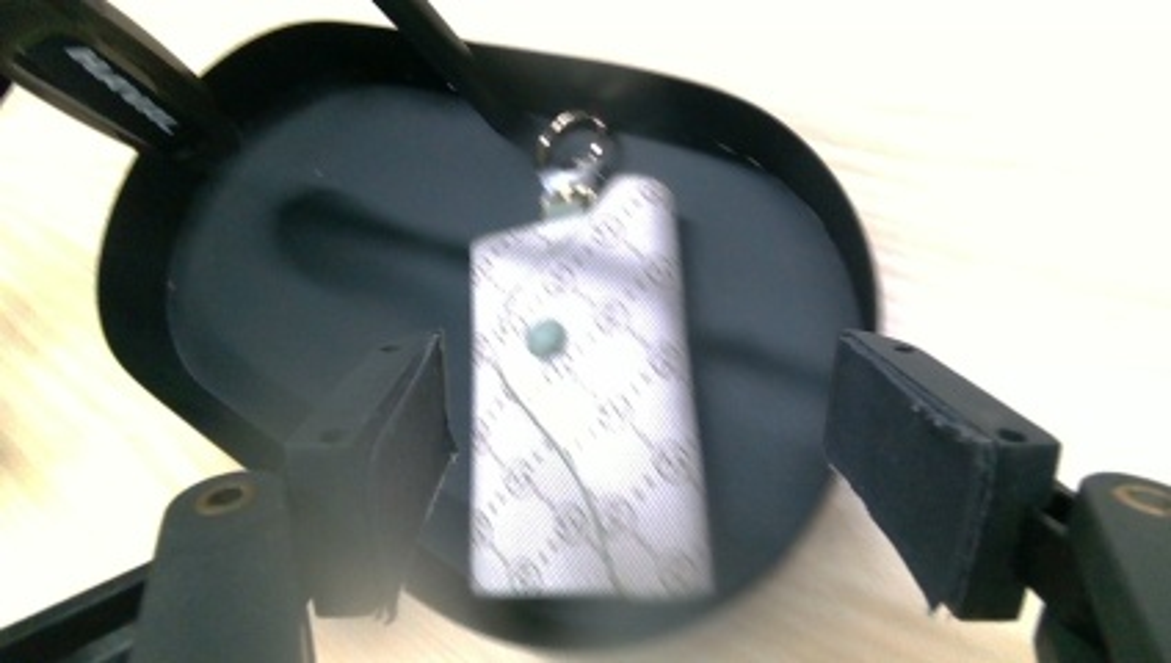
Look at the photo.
the key pouch width (real): 5.8 centimetres
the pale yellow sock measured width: not in frame
